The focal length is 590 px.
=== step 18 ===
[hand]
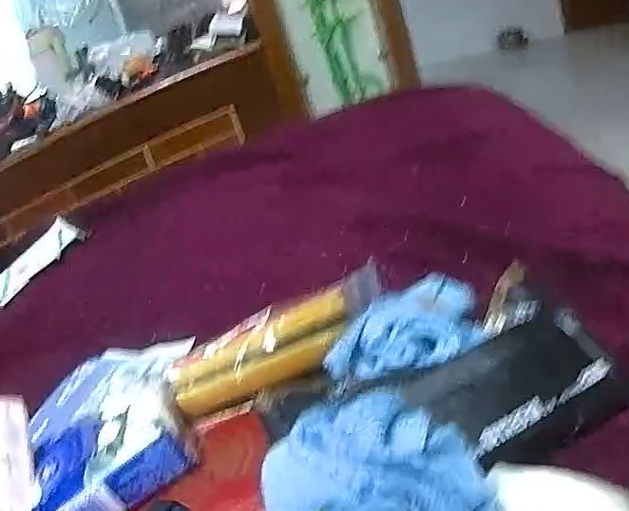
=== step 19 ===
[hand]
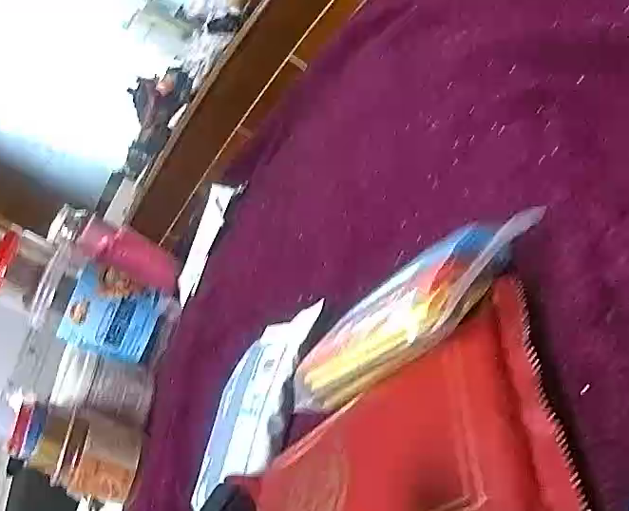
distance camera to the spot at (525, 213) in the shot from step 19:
189 mm
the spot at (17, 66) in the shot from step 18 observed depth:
1293 mm
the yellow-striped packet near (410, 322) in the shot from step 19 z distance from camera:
178 mm
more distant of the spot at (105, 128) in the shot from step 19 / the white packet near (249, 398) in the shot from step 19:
the spot at (105, 128) in the shot from step 19
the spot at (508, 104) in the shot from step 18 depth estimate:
548 mm
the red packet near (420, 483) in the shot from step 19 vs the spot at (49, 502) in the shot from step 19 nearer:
the red packet near (420, 483) in the shot from step 19
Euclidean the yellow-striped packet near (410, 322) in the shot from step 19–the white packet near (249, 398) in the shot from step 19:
147 mm
